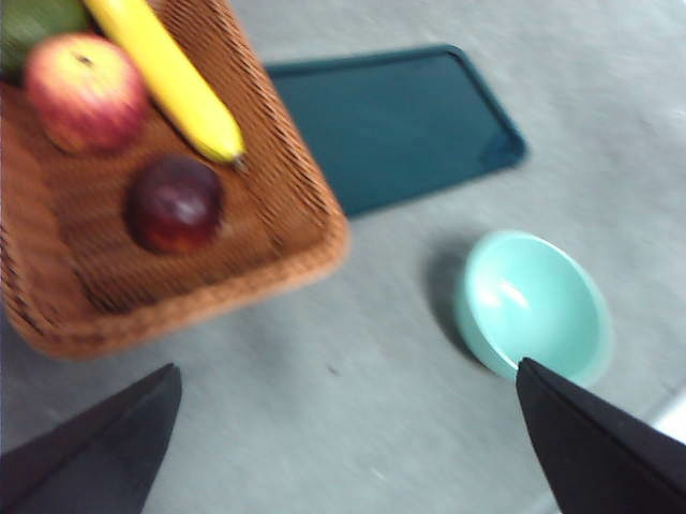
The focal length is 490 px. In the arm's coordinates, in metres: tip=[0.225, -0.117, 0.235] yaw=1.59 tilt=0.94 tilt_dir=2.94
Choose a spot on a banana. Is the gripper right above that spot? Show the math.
Banana: pixel (172, 77)
Spot straight below the gripper: (252, 481)
Gap right in the picture ≈ -0.092 m
Gap up in the picture ≈ 0.253 m
Picture right, in the arm's axes = (cos(yaw), sin(yaw)) = (cos(1.59), sin(1.59)) = (-0.019, 1.000)
Picture up, in the arm's axes = (-sin(yaw), cos(yaw)) = (-1.000, -0.019)
Move = gap right · picture right + gap up · picture up = -0.092 · (-0.019, 1.000) + 0.253 · (-1.000, -0.019) = (-0.251, -0.097) m
Goal = tip + move = (0.225, -0.117) + (-0.251, -0.097) = (-0.026, -0.214) m
Length of the move = √((-0.251)² + (-0.097)²) = 0.269 m
Lined up (within 0.02 m)? 0.269 ≥ 0.02, so no
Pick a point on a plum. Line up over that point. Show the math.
Plum: pixel (176, 201)
Spot straight below the gripper: (252, 481)
Gap right in the picture ≈ -0.069 m
Gap up in the picture ≈ 0.140 m
Picture right, in the arm's axes = (cos(yaw), sin(yaw)) = (cos(1.59), sin(1.59)) = (-0.019, 1.000)
Picture up, in the arm's axes = (-sin(yaw), cos(yaw)) = (-1.000, -0.019)
Move = gap right · picture right + gap up · picture up = -0.069 · (-0.019, 1.000) + 0.140 · (-1.000, -0.019) = (-0.139, -0.072) m
Goal = tip + move = (0.225, -0.117) + (-0.139, -0.072) = (0.086, -0.189) m
Length of the move = √((-0.139)² + (-0.072)²) = 0.157 m
Lined up to begin with (within 0.02 m)? 0.157 ≥ 0.02, so no
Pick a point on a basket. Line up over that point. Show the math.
Basket: pixel (311, 220)
Spot straight below the gripper: (252, 481)
Gap right in the picture ≈ 0.016 m
Gap up in the picture ≈ 0.160 m
Picture right, in the arm's axes = (cos(yaw), sin(yaw)) = (cos(1.59), sin(1.59)) = (-0.019, 1.000)
Picture up, in the arm's axes = (-sin(yaw), cos(yaw)) = (-1.000, -0.019)
Move = gap right · picture right + gap up · picture up = 0.016 · (-0.019, 1.000) + 0.160 · (-1.000, -0.019) = (-0.160, 0.013) m
Goal = tip + move = (0.225, -0.117) + (-0.160, 0.013) = (0.065, -0.104) m
Length of the move = √((-0.160)² + 0.013²) = 0.161 m
Lined up to begin with (within 0.02 m)? 0.161 ≥ 0.02, so no
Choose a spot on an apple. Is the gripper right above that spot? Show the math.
Apple: pixel (84, 90)
Spot straight below the gripper: (252, 481)
Gap right in the picture ≈ -0.132 m
Gap up in the picture ≈ 0.200 m
Picture right, in the arm's axes = (cos(yaw), sin(yaw)) = (cos(1.59), sin(1.59)) = (-0.019, 1.000)
Picture up, in the arm's axes = (-sin(yaw), cos(yaw)) = (-1.000, -0.019)
Move = gap right · picture right + gap up · picture up = -0.132 · (-0.019, 1.000) + 0.200 · (-1.000, -0.019) = (-0.197, -0.136) m
Goal = tip + move = (0.225, -0.117) + (-0.197, -0.136) = (0.028, -0.253) m
Length of the move = √((-0.197)² + (-0.136)²) = 0.239 m
Lined up (within 0.02 m)? 0.239 ≥ 0.02, so no
